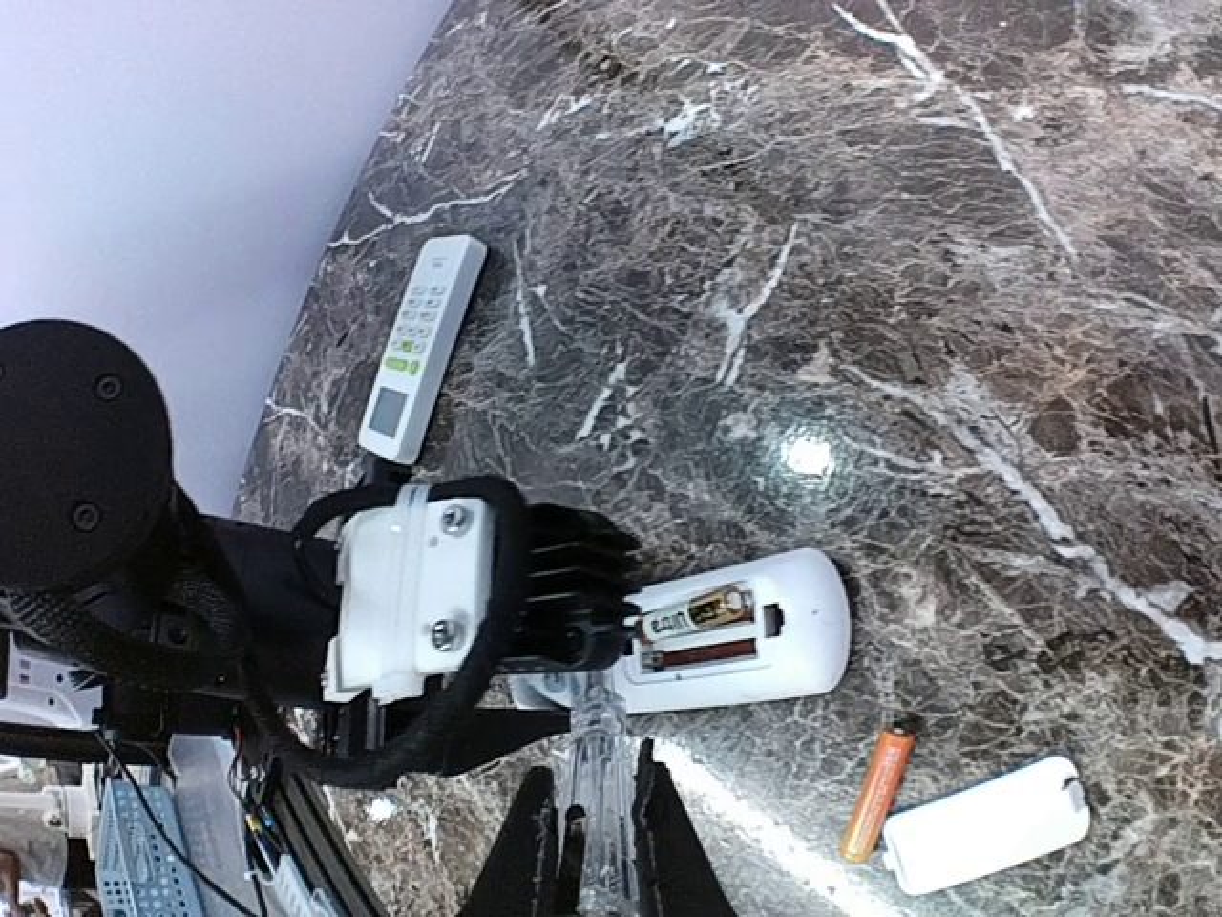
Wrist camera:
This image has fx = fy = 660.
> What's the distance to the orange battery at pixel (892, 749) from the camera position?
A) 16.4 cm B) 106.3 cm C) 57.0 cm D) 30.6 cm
A
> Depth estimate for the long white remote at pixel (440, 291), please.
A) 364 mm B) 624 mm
A
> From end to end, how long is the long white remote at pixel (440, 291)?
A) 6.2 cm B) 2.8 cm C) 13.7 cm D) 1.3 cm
C
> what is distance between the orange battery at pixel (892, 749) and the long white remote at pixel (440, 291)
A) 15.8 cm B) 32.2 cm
B
